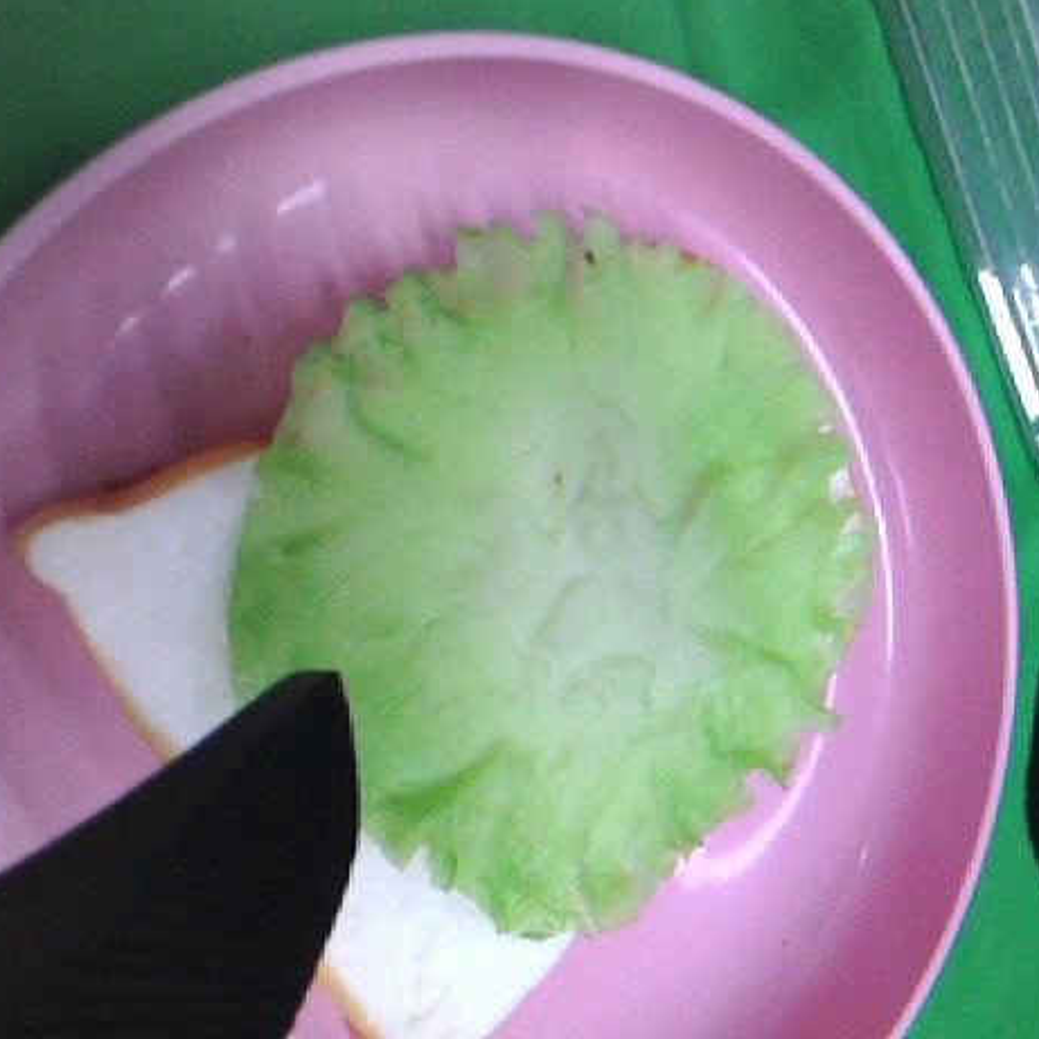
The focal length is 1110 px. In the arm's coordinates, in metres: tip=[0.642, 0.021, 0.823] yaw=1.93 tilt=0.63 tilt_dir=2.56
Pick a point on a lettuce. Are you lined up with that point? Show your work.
Lettuce: at (544, 656)
Going straight down, the gripper lands at: (468, 643)
Offset right in the image ≈ 0.014 m
Offset up in the image ≈ -0.003 m
Image right, in the arm's axes = (cos(yaw), sin(yaw)) = (cos(1.93), sin(1.93)) = (-0.352, 0.936)
Image up, in the arm's axes = (-sin(yaw), cos(yaw)) = (-0.936, -0.352)
Move = offset right * image right + offset up * image up = 0.014 * (-0.352, 0.936) + (-0.003) * (-0.936, -0.352) = (-0.002, 0.014) m
Target = tip + move = (0.642, 0.021) + (-0.002, 0.014) = (0.640, 0.035) m
Length of the move = sqrt((-0.002)^2 + 0.014^2) = 0.014 m
Lined up (within 0.02 m)? 0.014 < 0.02, so yes
